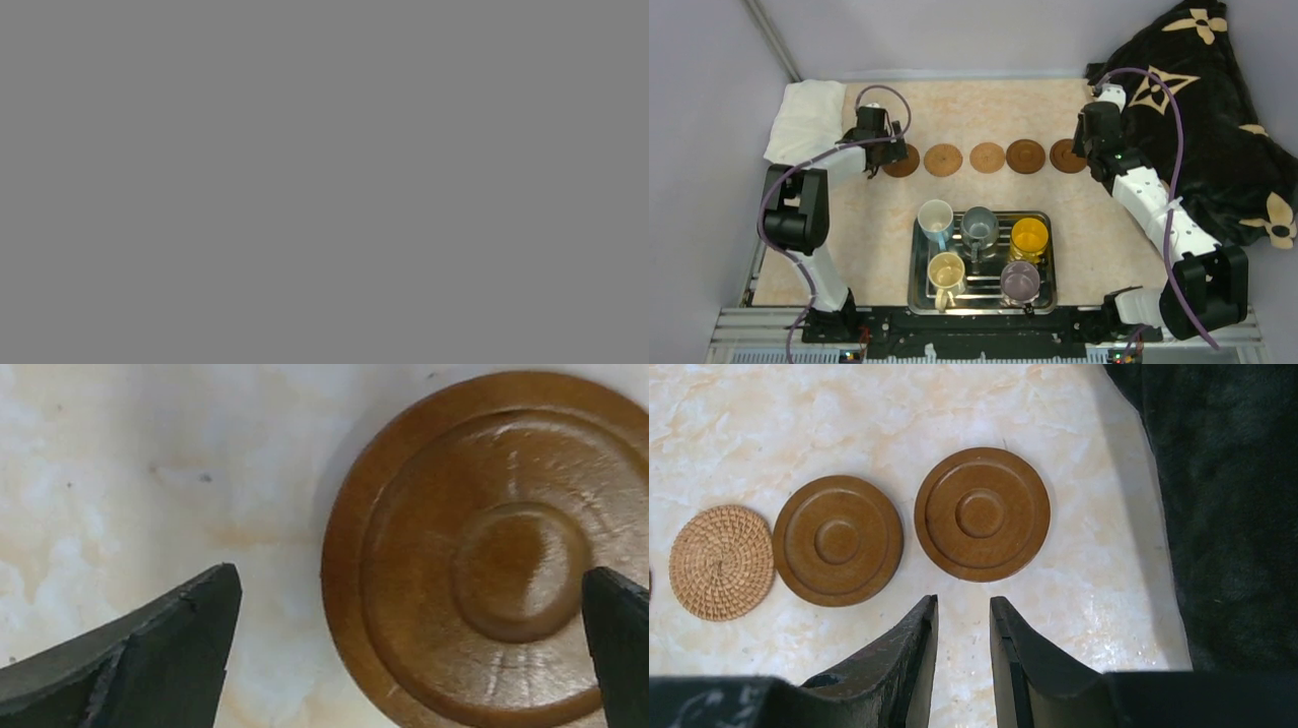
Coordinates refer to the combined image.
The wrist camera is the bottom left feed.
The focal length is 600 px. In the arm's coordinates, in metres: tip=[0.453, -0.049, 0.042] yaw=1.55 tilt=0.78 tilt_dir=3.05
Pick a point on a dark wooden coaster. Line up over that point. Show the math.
Dark wooden coaster: pixel (518, 559)
Spot straight below the gripper: (408, 573)
Gap right in the picture ≈ 0.031 m
Gap up in the picture ≈ 0.003 m
Picture right, in the arm's axes = (cos(yaw), sin(yaw)) = (cos(1.55), sin(1.55)) = (0.021, 1.000)
Picture up, in the arm's axes = (-sin(yaw), cos(yaw)) = (-1.000, 0.021)
Move = gap right * picture right + gap up * picture up = 0.031 * (0.021, 1.000) + 0.003 * (-1.000, 0.021) = (-0.002, 0.031) m
Goal = tip + move = (0.453, -0.049) + (-0.002, 0.031) = (0.451, -0.018) m
Length of the move = sqrt((-0.002)^2 + 0.031^2) = 0.031 m
Lined up already (within 0.02 m)? 0.031 >= 0.02, so no
